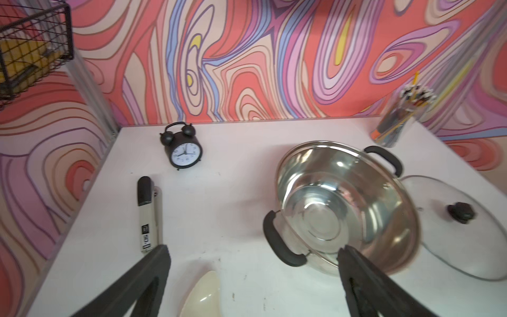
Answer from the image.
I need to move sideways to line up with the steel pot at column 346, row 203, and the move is 0.230 meters to the right.
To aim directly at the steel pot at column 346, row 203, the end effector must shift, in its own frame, down.
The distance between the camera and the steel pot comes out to 0.445 meters.
